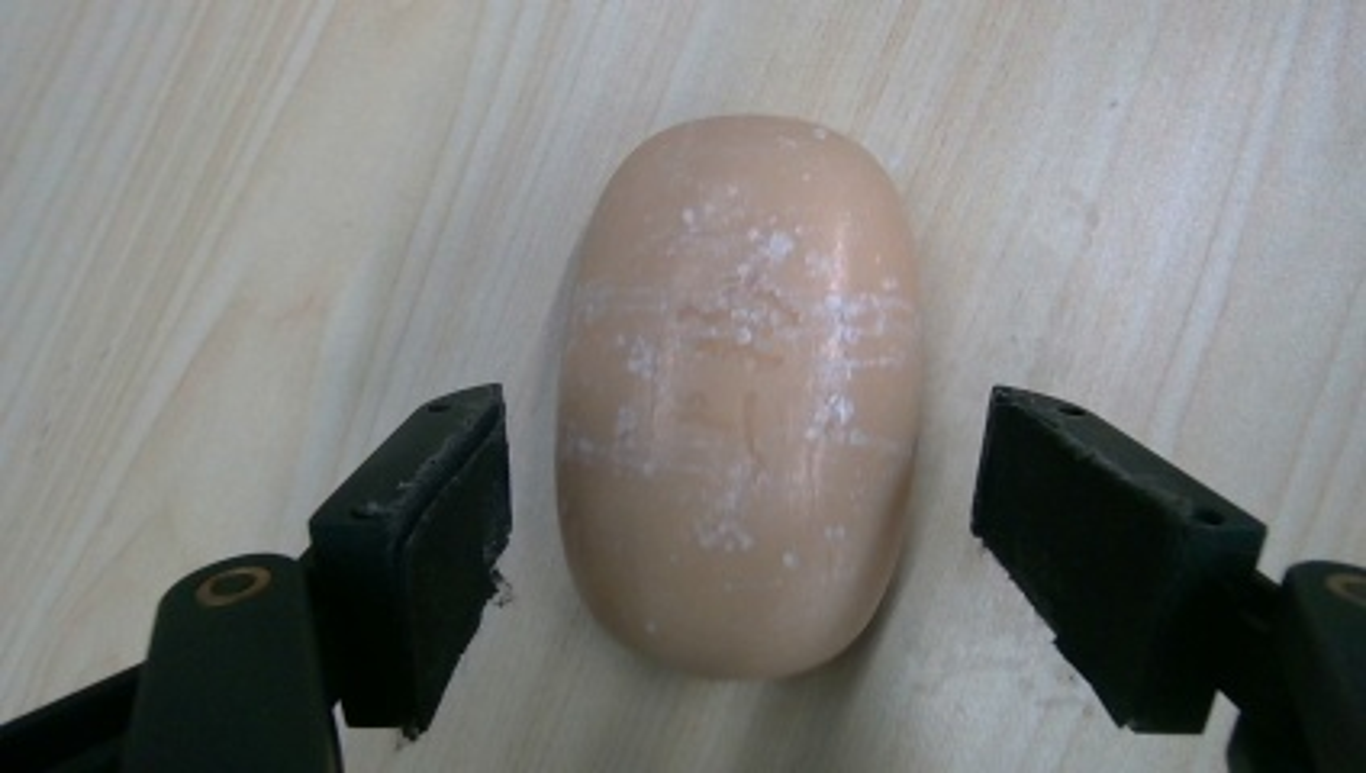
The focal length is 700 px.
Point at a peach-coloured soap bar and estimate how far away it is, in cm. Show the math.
Position in the image: (742, 365)
Opposite edges: (722, 675), (757, 116)
Apparent size = sqrt((757 - 722)**2 + (675 - 116)**2) = 560 px
Physical size ~ 8.9 cm
Depth = focal length * physical size / apparent size = 700 * 8.9 / 560 = 11.1 cm
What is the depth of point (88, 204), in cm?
14.8
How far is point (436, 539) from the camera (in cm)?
7.2
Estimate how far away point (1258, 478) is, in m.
0.119
